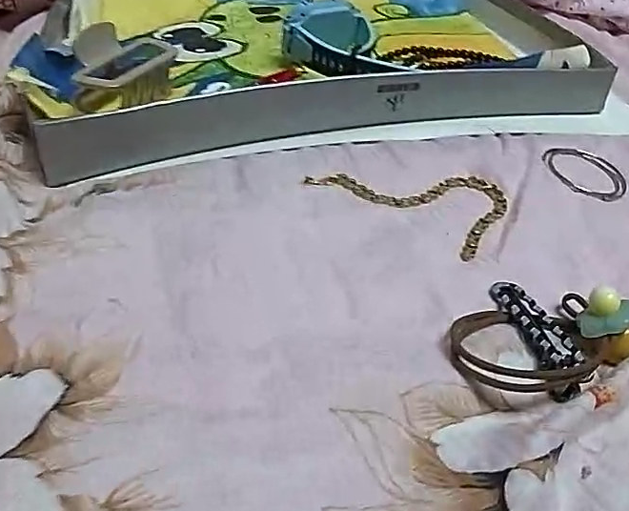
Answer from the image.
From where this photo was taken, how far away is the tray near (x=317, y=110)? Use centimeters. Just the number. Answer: 29.6
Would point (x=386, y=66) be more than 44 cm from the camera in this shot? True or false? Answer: false
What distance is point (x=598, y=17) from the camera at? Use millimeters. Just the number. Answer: 522
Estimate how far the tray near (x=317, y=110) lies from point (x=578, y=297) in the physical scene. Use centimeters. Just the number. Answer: 16.0
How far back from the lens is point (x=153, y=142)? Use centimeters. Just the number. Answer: 27.7
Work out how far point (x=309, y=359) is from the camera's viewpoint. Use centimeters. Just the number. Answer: 18.4
